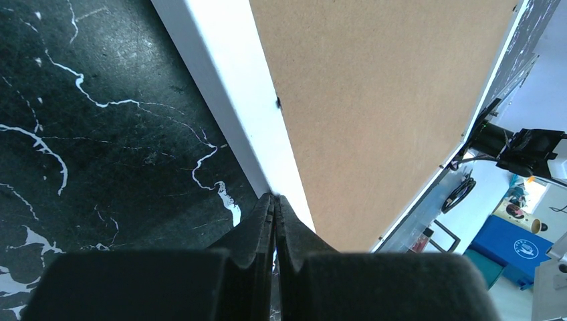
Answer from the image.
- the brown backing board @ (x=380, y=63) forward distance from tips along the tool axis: 7.0 cm
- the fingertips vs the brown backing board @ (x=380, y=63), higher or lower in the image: Lower
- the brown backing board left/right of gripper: Right
